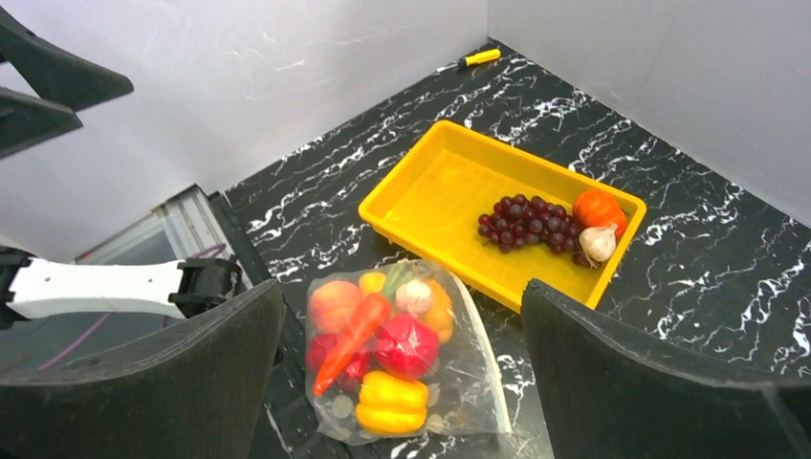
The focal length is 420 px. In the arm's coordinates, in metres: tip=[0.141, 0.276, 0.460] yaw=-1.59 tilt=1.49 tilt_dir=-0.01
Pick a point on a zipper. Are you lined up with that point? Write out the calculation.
Zipper: pixel (486, 356)
Going straight down, the gripper lands at: (448, 454)
Error right in the image ≈ 0.056 m
Error up in the image ≈ 0.100 m
Image right, in the arm's axes = (cos(yaw), sin(yaw)) = (cos(-1.59), sin(-1.59)) = (-0.019, -1.000)
Image up, in the arm's axes = (-sin(yaw), cos(yaw)) = (1.000, -0.019)
Move = error right × image right + error up × image up = 0.056 × (-0.019, -1.000) + 0.100 × (1.000, -0.019) = (0.099, -0.058) m
New position = tip + move = (0.141, 0.276) + (0.099, -0.058) = (0.240, 0.218) m
Distance to move = √(0.099² + (-0.058)²) = 0.115 m
Lined up (within 0.02 m)? 0.115 ≥ 0.02, so no
